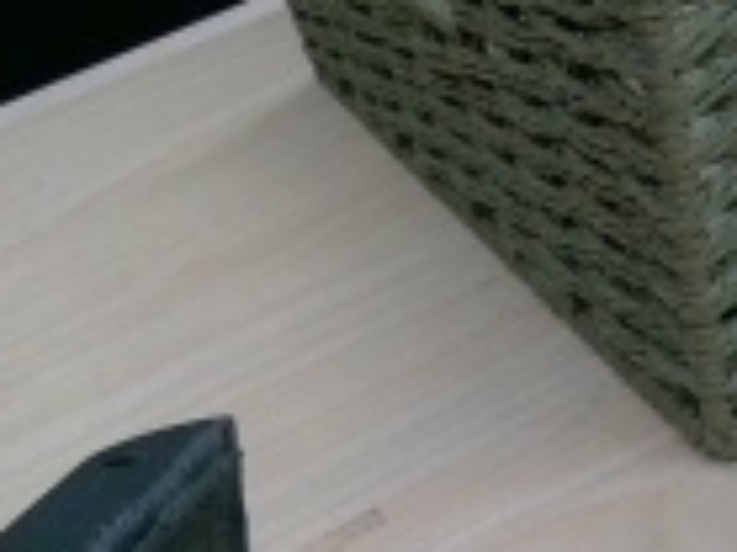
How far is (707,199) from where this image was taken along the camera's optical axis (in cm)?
20.2

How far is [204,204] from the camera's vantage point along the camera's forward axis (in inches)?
15.28

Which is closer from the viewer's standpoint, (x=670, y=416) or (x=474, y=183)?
(x=670, y=416)

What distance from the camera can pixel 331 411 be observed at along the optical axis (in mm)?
289

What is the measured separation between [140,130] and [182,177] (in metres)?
0.047

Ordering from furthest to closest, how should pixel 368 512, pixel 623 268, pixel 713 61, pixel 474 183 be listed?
1. pixel 474 183
2. pixel 368 512
3. pixel 623 268
4. pixel 713 61

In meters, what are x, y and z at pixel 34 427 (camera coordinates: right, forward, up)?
(-0.086, 0.324, -0.041)

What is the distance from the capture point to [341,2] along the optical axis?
0.357 m

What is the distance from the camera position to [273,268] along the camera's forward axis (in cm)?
34.8

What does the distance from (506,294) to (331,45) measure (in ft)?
0.412

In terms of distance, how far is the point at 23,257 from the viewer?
397 mm

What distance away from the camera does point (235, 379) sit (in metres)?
0.312

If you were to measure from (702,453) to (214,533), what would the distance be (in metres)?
0.167

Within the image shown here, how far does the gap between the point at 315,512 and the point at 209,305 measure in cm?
9.6

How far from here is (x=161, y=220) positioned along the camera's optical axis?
0.390m

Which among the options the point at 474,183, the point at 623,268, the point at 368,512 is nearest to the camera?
the point at 623,268

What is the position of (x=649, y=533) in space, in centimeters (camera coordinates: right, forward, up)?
(5.7, 22.6, -5.2)

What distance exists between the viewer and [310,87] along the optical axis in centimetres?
43.0

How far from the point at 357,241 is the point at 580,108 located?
132 mm

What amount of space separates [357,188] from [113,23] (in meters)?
1.014

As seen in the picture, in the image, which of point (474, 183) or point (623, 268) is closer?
point (623, 268)

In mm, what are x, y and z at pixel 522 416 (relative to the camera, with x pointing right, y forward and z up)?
(36, 266, -33)

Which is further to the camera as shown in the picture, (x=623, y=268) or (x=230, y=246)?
(x=230, y=246)
